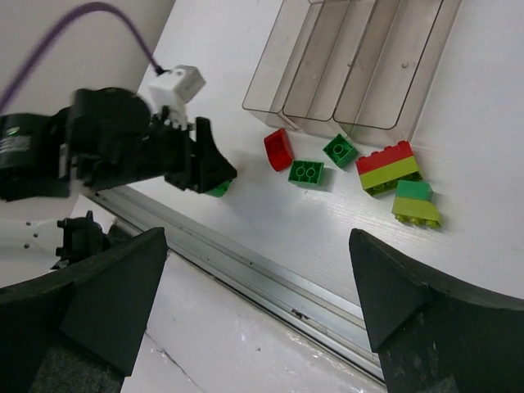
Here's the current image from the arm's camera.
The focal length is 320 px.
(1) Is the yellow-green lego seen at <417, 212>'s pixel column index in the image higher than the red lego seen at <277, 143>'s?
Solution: yes
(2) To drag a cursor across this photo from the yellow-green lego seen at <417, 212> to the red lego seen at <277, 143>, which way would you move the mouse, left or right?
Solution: left
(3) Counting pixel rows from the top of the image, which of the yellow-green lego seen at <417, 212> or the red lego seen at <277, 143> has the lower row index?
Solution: the red lego
